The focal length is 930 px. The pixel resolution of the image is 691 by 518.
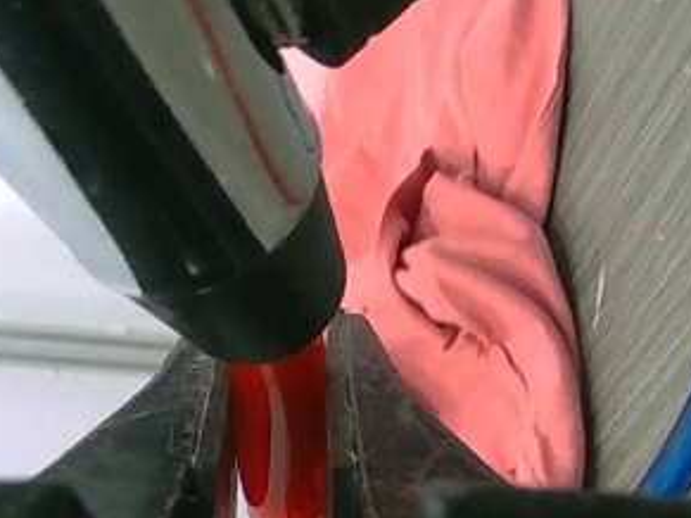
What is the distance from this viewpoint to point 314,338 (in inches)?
4.01

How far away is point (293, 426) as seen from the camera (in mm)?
113

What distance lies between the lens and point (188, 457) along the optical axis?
0.087 metres

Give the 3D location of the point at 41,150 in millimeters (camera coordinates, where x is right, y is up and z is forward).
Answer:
(-23, 8, 70)

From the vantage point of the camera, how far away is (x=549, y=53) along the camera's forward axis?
0.403 metres

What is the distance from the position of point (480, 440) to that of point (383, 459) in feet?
1.140

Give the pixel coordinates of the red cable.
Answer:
(288, 483)

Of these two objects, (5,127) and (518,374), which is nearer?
(5,127)

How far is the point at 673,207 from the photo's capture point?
0.325 metres

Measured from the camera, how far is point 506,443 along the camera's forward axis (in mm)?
404

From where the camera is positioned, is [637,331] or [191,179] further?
[637,331]

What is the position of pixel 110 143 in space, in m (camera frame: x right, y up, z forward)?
(-0.018, 0.009, 0.070)

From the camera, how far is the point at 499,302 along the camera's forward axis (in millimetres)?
378

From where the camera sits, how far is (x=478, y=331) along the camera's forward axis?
40.1 centimetres

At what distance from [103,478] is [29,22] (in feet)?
0.131

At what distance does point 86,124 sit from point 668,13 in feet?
1.022

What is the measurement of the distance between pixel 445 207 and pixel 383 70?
209mm
